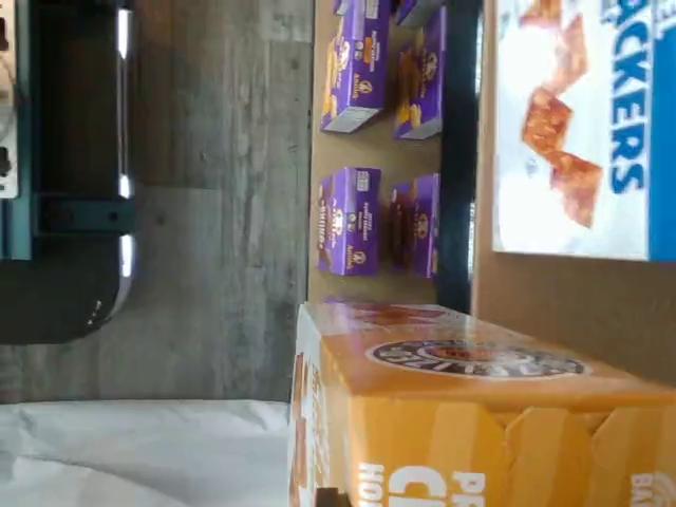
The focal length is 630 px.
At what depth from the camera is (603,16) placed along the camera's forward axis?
0.857 ft

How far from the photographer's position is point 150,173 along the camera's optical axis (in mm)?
1021

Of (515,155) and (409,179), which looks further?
(409,179)

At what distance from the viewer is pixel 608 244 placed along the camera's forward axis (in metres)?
0.26

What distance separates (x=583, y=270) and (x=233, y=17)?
84.4cm

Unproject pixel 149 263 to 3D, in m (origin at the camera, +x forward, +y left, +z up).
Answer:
(1.024, 0.317, 0.002)

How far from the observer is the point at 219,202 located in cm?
104.5

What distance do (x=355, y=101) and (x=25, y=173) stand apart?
0.39 meters

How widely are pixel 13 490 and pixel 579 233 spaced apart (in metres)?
0.95

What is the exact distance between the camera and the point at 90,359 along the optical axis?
100.9cm

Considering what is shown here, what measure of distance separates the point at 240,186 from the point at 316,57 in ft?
0.78

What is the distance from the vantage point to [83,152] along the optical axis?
0.68m

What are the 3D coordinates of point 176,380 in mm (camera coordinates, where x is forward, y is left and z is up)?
(1039, 277, -188)

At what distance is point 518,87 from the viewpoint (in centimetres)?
33.1

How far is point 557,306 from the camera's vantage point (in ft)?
1.23

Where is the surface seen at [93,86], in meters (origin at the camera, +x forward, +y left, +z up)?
(0.682, 0.270, 0.190)

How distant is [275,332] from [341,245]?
0.994 feet

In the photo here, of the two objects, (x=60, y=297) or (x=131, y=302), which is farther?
(x=131, y=302)

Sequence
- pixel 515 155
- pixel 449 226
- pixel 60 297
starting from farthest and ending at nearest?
pixel 60 297
pixel 449 226
pixel 515 155

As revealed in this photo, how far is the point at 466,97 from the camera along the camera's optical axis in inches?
15.34

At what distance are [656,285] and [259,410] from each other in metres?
0.74

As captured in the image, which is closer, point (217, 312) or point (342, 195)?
point (342, 195)

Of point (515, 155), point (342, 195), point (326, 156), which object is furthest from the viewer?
point (326, 156)
